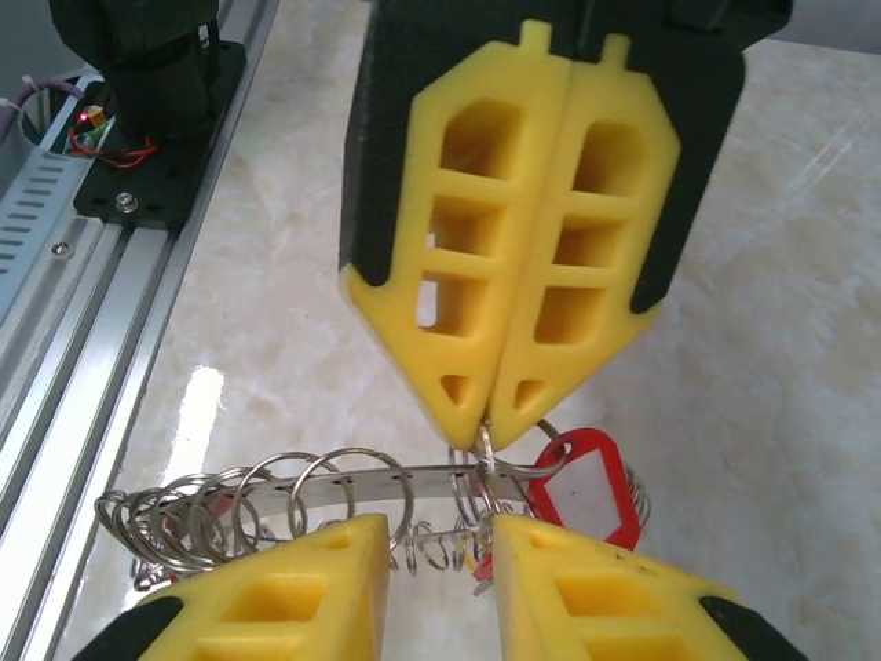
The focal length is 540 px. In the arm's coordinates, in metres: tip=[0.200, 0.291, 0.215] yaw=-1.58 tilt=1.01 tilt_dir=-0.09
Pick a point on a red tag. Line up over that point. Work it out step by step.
Red tag: pixel (585, 499)
Spot straight below the gripper: (386, 624)
Gap right in the picture ≈ 0.032 m
Gap up in the picture ≈ 0.012 m
Picture right, in the arm's axes = (cos(yaw), sin(yaw)) = (cos(-1.58), sin(-1.58)) = (-0.009, -1.000)
Picture up, in the arm's axes = (-sin(yaw), cos(yaw)) = (1.000, -0.009)
Move = gap right × picture right + gap up × picture up = 0.032 × (-0.009, -1.000) + 0.012 × (1.000, -0.009) = (0.012, -0.032) m
New position = tip + move = (0.200, 0.291) + (0.012, -0.032) = (0.212, 0.259) m
Length of the move = √(0.012² + (-0.032)²) = 0.034 m
Lined up to begin with (within 0.02 m)? 0.034 ≥ 0.02, so no
